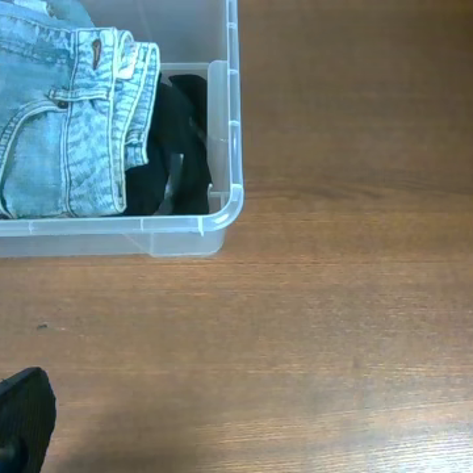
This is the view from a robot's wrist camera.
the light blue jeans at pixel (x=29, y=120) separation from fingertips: 35.2 centimetres
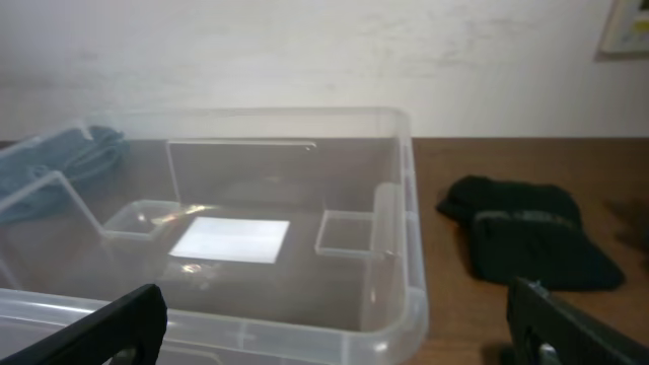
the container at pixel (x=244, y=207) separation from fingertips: 35.7 centimetres
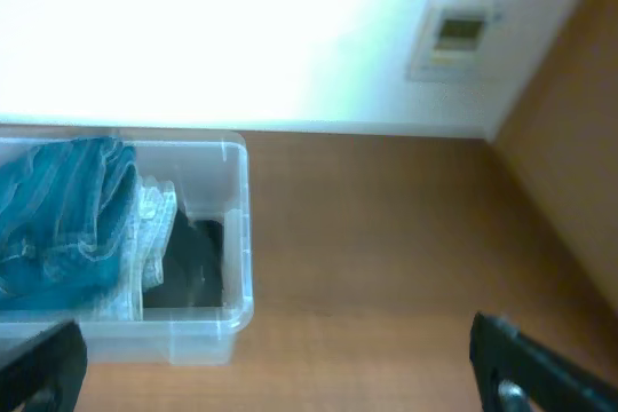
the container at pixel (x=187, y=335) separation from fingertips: 26.1 centimetres
